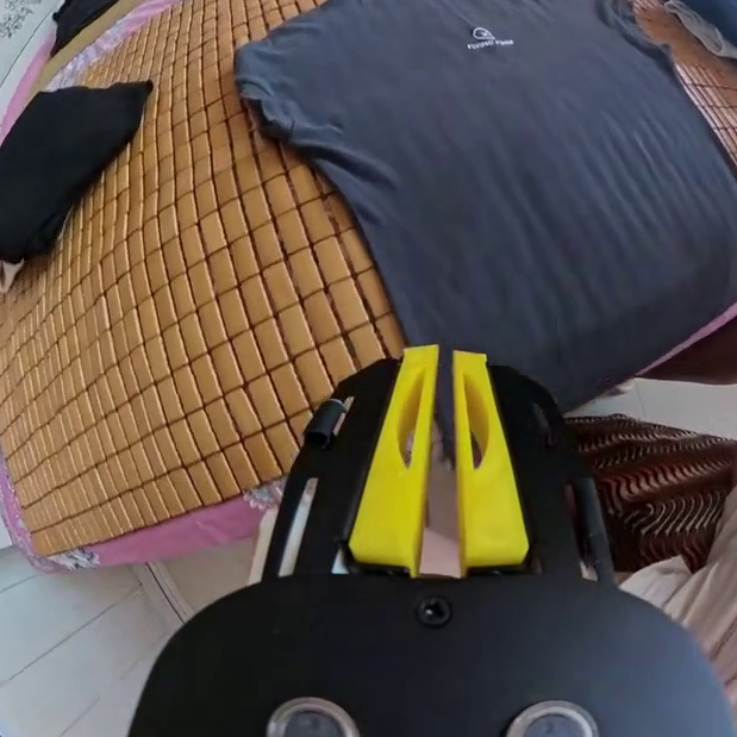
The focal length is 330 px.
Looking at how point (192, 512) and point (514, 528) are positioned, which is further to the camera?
point (192, 512)

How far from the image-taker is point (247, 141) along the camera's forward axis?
1.203ft

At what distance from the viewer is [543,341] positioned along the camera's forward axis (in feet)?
1.012

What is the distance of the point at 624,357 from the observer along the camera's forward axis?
0.987ft

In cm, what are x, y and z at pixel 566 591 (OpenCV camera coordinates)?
(3.2, 4.0, 4.4)

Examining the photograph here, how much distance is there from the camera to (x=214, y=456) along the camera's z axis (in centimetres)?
36.4

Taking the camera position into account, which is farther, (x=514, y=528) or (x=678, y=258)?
(x=678, y=258)

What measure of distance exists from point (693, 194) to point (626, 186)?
0.122m

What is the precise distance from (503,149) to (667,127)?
28.7 centimetres

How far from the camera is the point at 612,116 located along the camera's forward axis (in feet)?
0.939

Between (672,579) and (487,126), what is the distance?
568 mm

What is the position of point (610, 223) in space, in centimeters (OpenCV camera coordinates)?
(26.3, -16.4, 28.4)

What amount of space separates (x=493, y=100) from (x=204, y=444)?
53.7 cm

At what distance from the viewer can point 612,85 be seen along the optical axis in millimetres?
283

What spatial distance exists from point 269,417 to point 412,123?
0.362m

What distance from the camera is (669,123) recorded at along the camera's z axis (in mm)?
265

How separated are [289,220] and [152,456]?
327 mm

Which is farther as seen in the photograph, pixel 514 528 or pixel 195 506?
pixel 195 506

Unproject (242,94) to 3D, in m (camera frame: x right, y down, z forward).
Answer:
(-0.187, -0.345, 0.340)

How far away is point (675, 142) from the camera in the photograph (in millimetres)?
266

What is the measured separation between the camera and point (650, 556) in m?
0.266
